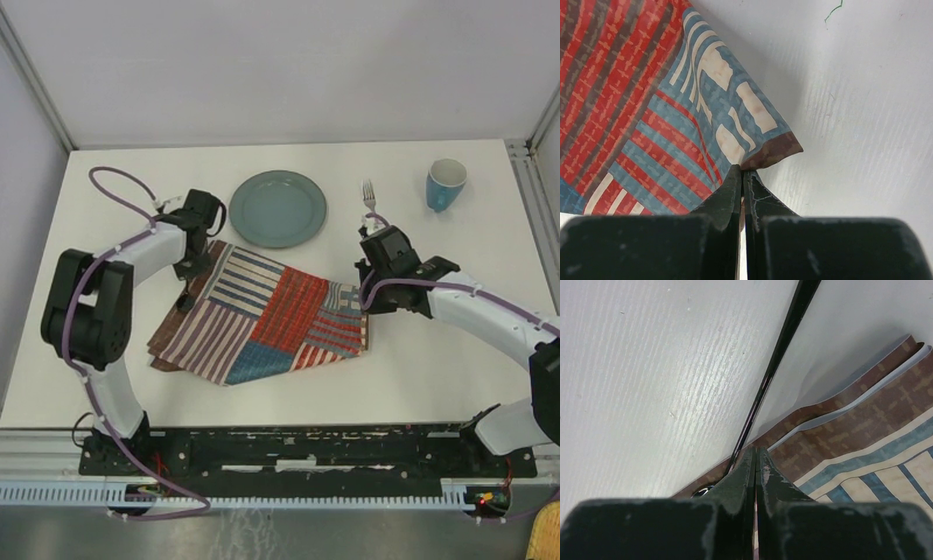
Give me the depth of the slender black utensil @ x=774, y=367.
A: 54 centimeters B: 14 centimeters C: 28 centimeters D: 104 centimeters
=> B
Is the point at x=902, y=391 or the point at x=733, y=448 the nearer one?
A: the point at x=902, y=391 B: the point at x=733, y=448
=> A
The point at x=786, y=366 — depth?
A: 43 centimeters B: 14 centimeters C: 8 centimeters D: 25 centimeters
=> B
If I'm looking through this camera, how far away is the point at x=582, y=383?
A: 16 centimeters B: 2 centimeters C: 8 centimeters D: 4 centimeters
=> A
Give me the depth of the point at x=750, y=365.
A: 7 centimeters B: 15 centimeters
=> B
Please tell me the depth of the point at x=665, y=307 as seen from the camera.
A: 50 centimeters B: 14 centimeters C: 21 centimeters D: 33 centimeters
=> B
What depth would a depth sensor at the camera report for the point at x=723, y=403?
A: 7 centimeters B: 2 centimeters C: 3 centimeters D: 16 centimeters
=> D
